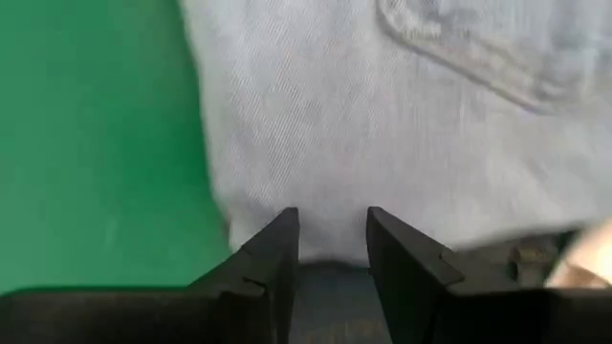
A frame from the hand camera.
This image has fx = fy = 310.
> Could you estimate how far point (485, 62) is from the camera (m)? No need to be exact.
0.17 m.
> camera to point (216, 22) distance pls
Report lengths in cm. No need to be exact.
13 cm.
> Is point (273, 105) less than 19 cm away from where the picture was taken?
Yes.
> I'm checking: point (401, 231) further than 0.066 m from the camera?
Yes.
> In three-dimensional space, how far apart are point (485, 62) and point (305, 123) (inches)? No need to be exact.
4 in.
